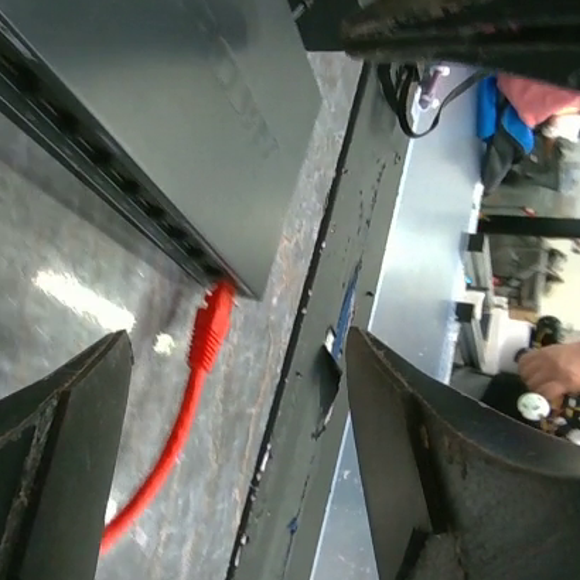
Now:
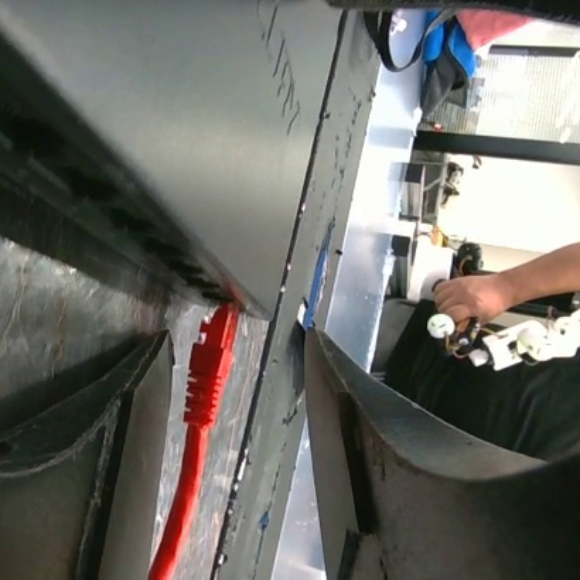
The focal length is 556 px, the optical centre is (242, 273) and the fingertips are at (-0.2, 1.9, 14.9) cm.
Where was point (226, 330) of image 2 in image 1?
[222, 295]
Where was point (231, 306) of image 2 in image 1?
[225, 281]
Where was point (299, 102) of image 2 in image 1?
[276, 139]
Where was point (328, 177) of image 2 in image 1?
[353, 225]
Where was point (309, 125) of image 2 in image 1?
[292, 158]
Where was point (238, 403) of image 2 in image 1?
[257, 395]
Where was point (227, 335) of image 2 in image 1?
[223, 299]
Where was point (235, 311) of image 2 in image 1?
[229, 284]
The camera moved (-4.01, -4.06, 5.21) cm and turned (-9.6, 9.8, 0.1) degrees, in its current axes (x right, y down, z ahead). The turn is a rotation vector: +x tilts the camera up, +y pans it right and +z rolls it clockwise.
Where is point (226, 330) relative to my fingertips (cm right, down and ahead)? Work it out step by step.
In image 1: (222, 295)
Lens distortion: small
Corrected for the turn = (222, 295) rotated by (9.6, -9.8, -0.1) degrees = (124, 201)
Parallax in y = 201 - 330 = -129 px
Pixels from centre = 201 - 273 = -72 px
Depth = (focal length * move down - pixels from centre * move ahead) / parallax = (556 * (-4.06) - (-72) * 5.21) / (-129) = (-2257.36 - (-375.12)) / (-129) = -1882.24 / (-129) = 14.6 cm
Right of the camera = (x - centre x) * depth / focal length = (226 - 242) * 14.6 / 556 = -0.4 cm
Down from the camera = (y - centre y) * depth / focal length = (330 - 273) * 14.6 / 556 = 1.5 cm
From the fingertips = (right, down, depth) - fingertips = (-0.4, 1.5, 14.6) - (-0.2, 1.9, 14.9) = (-0.2, -0.4, -0.3) cm
Would closing now pinch that exact spot? yes
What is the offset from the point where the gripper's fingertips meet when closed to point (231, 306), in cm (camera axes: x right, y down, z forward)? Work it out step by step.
In image 1: (225, 281)
Lens distortion: small
Corrected for the turn = (225, 281) rotated by (9.6, -9.8, -0.1) degrees = (127, 186)
Parallax in y = 186 - 306 = -120 px
Pixels from centre = 186 - 273 = -87 px
Depth = (focal length * move down - pixels from centre * move ahead) / parallax = (556 * (-4.06) - (-87) * 5.21) / (-120) = (-2257.36 - (-453.27)) / (-120) = -1804.09 / (-120) = 15.0 cm
Right of the camera = (x - centre x) * depth / focal length = (231 - 242) * 15.0 / 556 = -0.3 cm
Down from the camera = (y - centre y) * depth / focal length = (306 - 273) * 15.0 / 556 = 0.9 cm
From the fingertips = (right, down, depth) - fingertips = (-0.3, 0.9, 15.0) - (-0.2, 1.9, 14.9) = (-0.1, -1.0, 0.1) cm
Would closing now pinch that exact spot? maybe
